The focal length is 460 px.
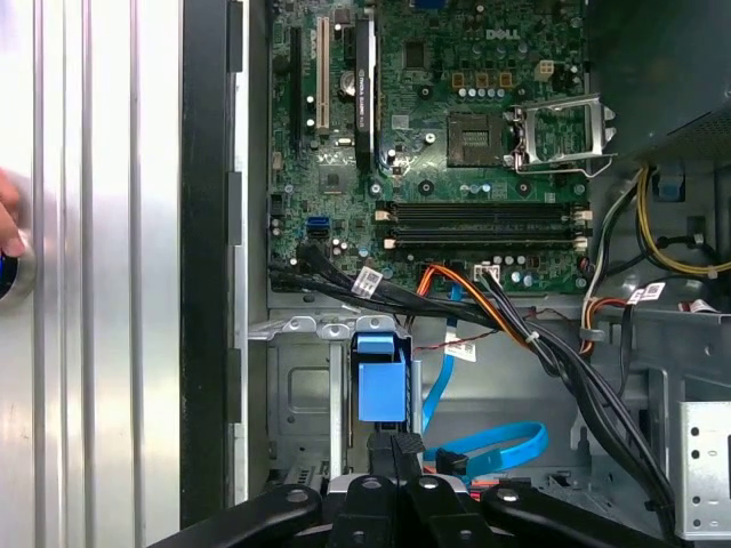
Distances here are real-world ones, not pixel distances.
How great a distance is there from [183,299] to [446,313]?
0.164m

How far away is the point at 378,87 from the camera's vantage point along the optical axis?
11.05 inches

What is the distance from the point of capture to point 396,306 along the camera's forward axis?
286 mm

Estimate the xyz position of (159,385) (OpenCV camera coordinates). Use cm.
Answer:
(-16.4, 8.5, 36.3)

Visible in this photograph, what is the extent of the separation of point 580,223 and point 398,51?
0.192 metres

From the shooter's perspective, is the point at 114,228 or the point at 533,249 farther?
the point at 114,228

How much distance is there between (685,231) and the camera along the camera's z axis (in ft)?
1.168

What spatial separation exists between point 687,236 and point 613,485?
199 millimetres

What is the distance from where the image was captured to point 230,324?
192mm

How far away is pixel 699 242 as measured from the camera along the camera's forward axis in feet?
1.149

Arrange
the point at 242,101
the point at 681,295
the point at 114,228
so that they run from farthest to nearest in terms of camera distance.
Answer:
the point at 114,228 → the point at 681,295 → the point at 242,101

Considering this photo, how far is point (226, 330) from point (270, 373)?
0.175 metres

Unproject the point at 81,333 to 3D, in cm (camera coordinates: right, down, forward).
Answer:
(-22.8, 4.4, 36.4)

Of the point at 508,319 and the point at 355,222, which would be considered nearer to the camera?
the point at 508,319

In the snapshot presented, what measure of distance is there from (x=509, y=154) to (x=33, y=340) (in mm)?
407

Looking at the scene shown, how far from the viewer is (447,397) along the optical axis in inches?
14.19

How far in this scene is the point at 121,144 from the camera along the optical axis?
36.9cm

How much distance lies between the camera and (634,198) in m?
0.353

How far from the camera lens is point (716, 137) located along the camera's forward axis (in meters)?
0.270

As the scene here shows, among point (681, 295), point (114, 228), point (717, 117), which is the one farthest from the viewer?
point (114, 228)

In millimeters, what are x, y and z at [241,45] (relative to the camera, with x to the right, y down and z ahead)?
(-53, -103, 197)

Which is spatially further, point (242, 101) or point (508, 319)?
point (508, 319)

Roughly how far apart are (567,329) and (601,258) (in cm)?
5.9
